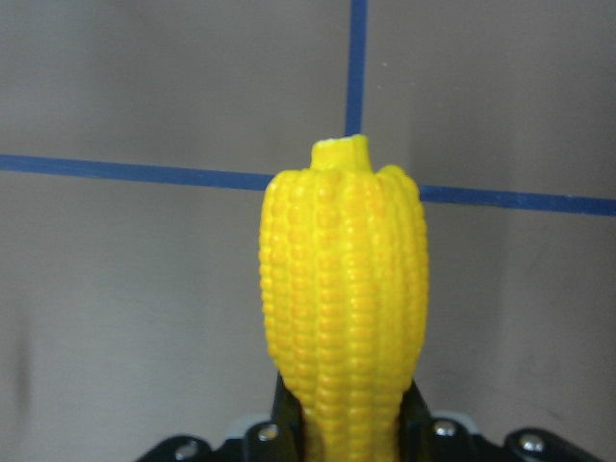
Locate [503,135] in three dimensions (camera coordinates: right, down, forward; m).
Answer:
(0.112, -0.056, 0.257)

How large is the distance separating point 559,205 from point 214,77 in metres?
0.214

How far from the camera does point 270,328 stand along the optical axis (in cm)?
12.9

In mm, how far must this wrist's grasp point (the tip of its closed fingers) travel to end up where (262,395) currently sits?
117

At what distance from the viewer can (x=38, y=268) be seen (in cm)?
26.8

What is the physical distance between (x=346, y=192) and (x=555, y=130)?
0.646ft

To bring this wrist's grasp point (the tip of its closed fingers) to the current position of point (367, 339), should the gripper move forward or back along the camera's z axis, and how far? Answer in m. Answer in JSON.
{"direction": "back", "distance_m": 0.041}

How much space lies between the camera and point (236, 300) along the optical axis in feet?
0.866

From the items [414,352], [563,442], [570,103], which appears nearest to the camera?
[563,442]

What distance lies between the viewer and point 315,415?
127 millimetres

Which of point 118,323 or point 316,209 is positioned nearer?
point 316,209

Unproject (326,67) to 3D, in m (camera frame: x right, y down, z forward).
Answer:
(0.010, -0.096, 0.261)

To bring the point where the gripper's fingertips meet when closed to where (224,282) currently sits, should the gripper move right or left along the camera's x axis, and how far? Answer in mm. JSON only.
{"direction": "left", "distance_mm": 62}

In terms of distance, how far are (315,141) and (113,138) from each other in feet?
0.396

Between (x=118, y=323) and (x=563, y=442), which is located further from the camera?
(x=118, y=323)

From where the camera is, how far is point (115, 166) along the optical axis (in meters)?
0.267

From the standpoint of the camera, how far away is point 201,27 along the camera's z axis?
264mm

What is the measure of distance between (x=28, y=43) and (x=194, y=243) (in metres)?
0.157

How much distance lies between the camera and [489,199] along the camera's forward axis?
0.257 meters

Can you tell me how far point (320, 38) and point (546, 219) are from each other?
0.167 meters

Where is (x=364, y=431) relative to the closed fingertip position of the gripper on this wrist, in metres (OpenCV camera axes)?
(0.003, -0.001, -0.034)

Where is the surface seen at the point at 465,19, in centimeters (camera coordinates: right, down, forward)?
(9.0, -12.3, 25.7)

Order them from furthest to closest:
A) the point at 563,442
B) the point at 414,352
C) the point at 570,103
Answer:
the point at 570,103 → the point at 414,352 → the point at 563,442

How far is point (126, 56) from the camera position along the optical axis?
266mm

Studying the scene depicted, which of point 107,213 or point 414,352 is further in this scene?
point 107,213

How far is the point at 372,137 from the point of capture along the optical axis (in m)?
0.261

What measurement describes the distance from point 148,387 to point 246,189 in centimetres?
13.2
